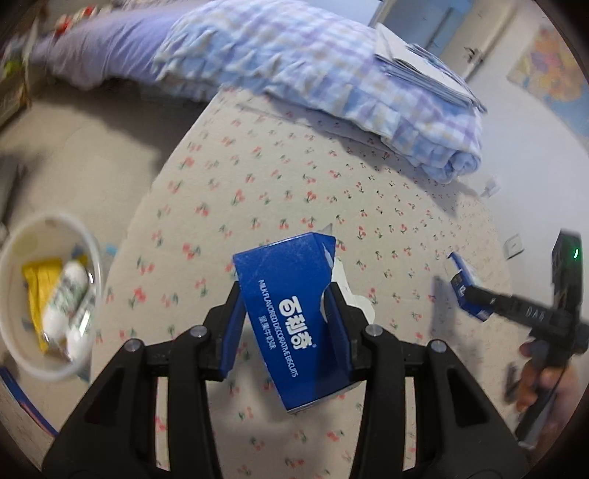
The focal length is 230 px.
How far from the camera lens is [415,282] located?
0.257m

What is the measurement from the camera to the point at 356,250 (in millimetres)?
250

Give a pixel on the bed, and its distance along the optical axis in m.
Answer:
(280, 192), 0.255 m

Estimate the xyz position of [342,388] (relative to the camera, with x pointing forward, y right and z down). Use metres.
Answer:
(0.093, 0.029, 0.080)

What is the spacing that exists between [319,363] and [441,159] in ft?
1.321

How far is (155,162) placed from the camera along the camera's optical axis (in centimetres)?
58.1

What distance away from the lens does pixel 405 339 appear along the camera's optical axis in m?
0.212

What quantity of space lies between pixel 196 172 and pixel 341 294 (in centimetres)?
20.5

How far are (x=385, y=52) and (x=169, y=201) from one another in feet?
1.327

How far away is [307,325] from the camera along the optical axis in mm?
104

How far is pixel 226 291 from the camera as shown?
0.184 m

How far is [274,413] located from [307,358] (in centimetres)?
10.1

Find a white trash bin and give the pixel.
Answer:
(48, 291)

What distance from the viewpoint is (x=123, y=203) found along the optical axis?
19.29 inches

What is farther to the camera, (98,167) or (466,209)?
(98,167)

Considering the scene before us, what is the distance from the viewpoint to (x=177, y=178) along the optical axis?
221 millimetres

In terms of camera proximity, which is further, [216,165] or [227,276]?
[216,165]

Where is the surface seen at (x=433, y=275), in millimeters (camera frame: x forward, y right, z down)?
(274, 215, 64)

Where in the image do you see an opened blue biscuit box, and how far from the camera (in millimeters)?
(295, 317), 104 millimeters

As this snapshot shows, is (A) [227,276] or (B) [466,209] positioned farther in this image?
(B) [466,209]

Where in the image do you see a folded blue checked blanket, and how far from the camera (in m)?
(331, 85), 0.292 m
